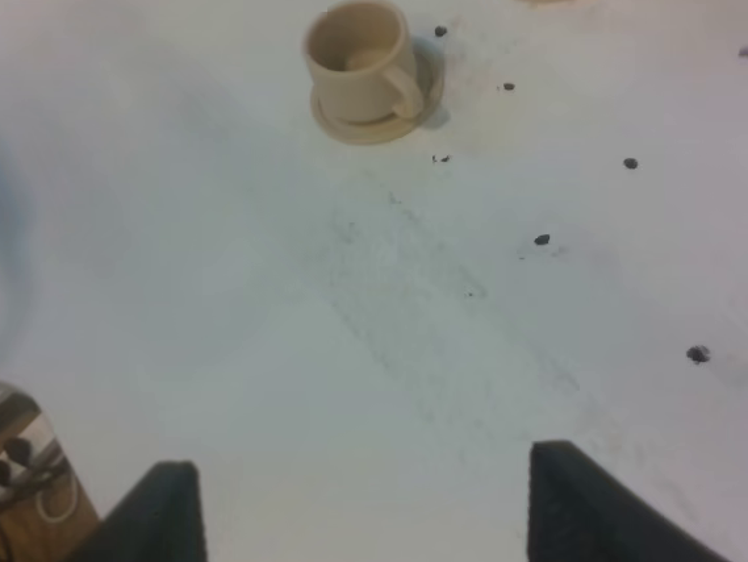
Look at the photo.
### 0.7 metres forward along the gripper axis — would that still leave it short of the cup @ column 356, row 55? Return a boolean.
false

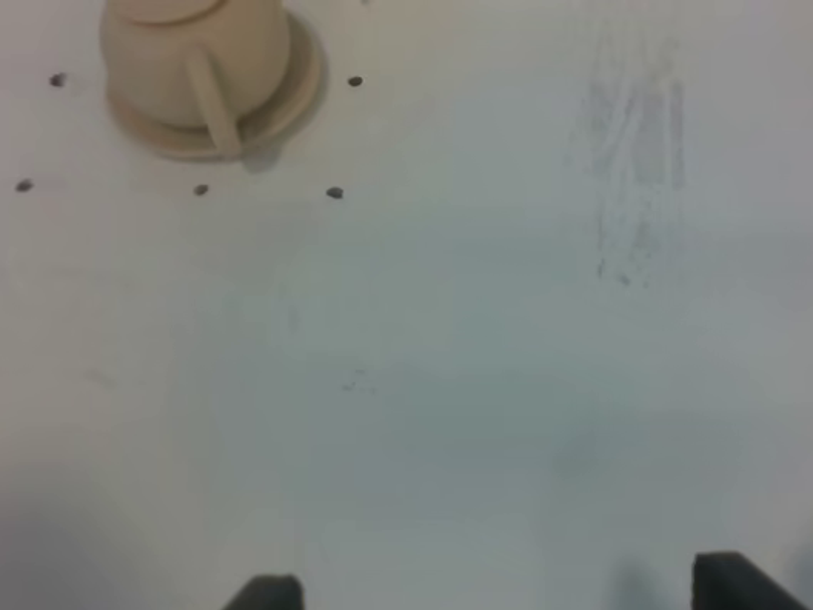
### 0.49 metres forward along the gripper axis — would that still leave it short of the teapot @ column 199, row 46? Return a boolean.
false

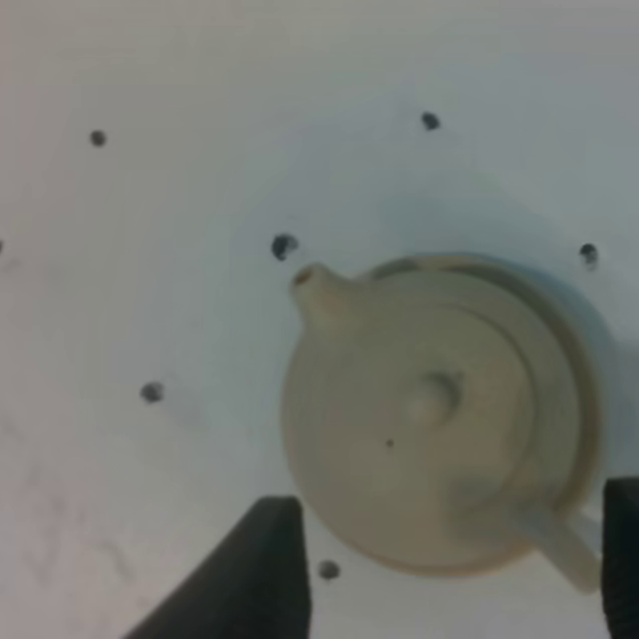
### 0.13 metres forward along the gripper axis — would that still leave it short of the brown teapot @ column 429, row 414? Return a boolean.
false

